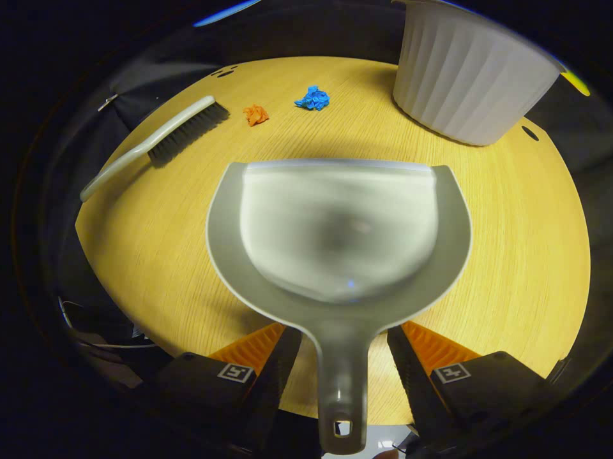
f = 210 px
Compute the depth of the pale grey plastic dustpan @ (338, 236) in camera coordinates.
Approx. 16.1cm.
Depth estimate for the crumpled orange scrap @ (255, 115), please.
Approx. 23.1cm.
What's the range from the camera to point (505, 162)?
Approx. 17.5cm.
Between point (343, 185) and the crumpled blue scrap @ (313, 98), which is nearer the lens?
Point (343, 185).
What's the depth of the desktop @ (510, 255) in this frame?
Approx. 13.7cm.
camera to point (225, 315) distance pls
Approx. 16.4cm.
